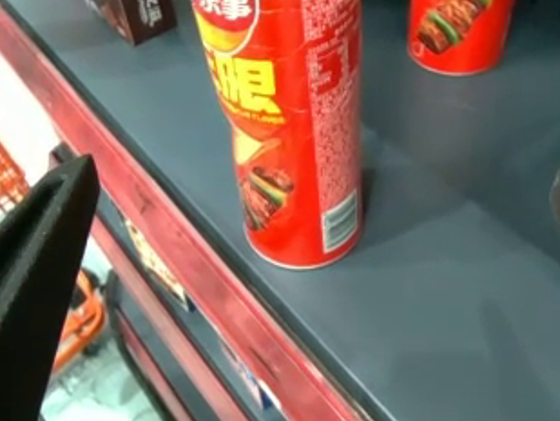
- Distance of the surface at (x=285, y=332) from the lens? Tell me briefly.
- The depth of the surface at (x=285, y=332) is 30.2 centimeters.
- How far does the surface at (x=207, y=278) lie from the point of view of this shot? Tell me briefly.
- From where the picture was taken, the surface at (x=207, y=278) is about 35.3 centimeters away.
- Roughly how far is the surface at (x=207, y=278) from the surface at (x=111, y=158) in the actual scene? Tell me briefly.
- From the surface at (x=207, y=278) to the surface at (x=111, y=158) it is 13.3 centimeters.
